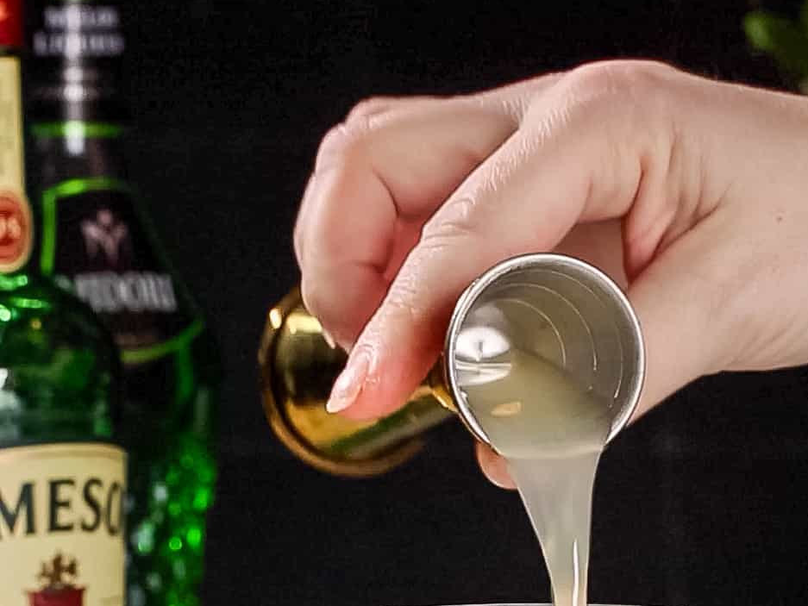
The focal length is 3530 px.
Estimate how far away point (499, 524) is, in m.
0.989
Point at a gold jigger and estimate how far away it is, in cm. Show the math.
Location: (451, 388)
Edges: (267, 410), (635, 315)
Size in the image = √((635 - 267)² + (410 - 315)²) = 380 px
Physical size ≈ 7.2 cm
Distance from the camera = focal length × physical size / size in the image = 3530 × 7.2 / 380 = 66.9 cm
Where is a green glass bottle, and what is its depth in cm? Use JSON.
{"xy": [159, 456], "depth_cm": 89.8}
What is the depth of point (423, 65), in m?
0.980
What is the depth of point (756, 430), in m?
0.978
